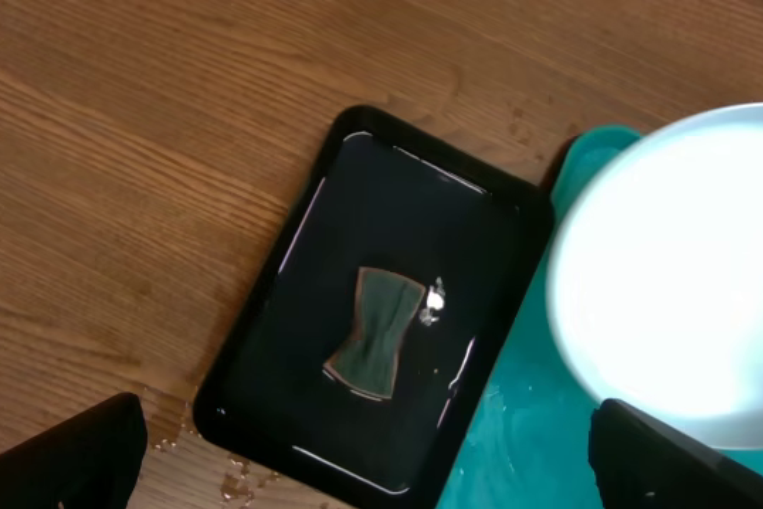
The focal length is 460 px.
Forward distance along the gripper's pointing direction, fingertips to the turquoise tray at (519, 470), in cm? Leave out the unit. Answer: 18.4
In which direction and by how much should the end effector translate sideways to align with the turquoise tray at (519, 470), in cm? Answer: 12.0 right
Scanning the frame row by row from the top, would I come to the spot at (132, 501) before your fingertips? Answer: no
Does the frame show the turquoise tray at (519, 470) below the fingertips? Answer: yes
